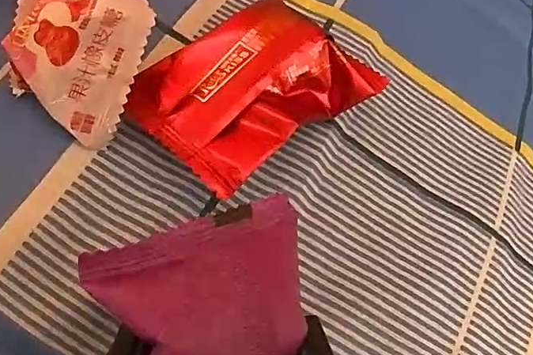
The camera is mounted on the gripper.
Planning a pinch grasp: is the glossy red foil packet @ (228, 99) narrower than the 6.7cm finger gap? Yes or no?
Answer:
yes
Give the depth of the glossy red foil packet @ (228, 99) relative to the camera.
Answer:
about 13.8cm
